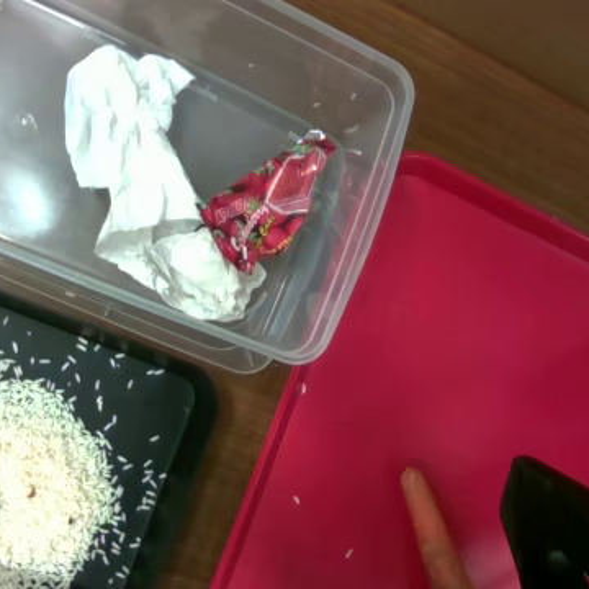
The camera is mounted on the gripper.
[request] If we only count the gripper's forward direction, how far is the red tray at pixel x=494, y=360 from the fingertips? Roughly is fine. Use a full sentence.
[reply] Only counting the approach direction, the red tray at pixel x=494, y=360 is forward of the fingertip plane by 28 centimetres.
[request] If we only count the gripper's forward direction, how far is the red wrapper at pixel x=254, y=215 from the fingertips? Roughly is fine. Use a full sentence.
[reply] Only counting the approach direction, the red wrapper at pixel x=254, y=215 is forward of the fingertip plane by 27 centimetres.
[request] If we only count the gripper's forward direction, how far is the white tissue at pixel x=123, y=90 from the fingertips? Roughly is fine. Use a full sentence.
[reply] Only counting the approach direction, the white tissue at pixel x=123, y=90 is forward of the fingertip plane by 29 centimetres.
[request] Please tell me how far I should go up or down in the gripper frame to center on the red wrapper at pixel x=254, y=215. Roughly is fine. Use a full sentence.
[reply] The up/down offset of the red wrapper at pixel x=254, y=215 from the tool axis, in the gripper's frame, is 4 centimetres down.
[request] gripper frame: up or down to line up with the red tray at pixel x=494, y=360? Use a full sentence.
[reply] For pointing at the red tray at pixel x=494, y=360, the required vertical shift in the gripper's frame is down.
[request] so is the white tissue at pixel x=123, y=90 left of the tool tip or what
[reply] Yes.
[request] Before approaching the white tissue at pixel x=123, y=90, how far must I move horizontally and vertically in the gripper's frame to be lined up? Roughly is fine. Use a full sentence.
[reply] Aligning the claw with the white tissue at pixel x=123, y=90 in gripper coordinates takes 8 centimetres to the left and 4 centimetres up.
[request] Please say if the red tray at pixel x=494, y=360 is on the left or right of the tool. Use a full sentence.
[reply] Relative to the gripper, the red tray at pixel x=494, y=360 is on the right.
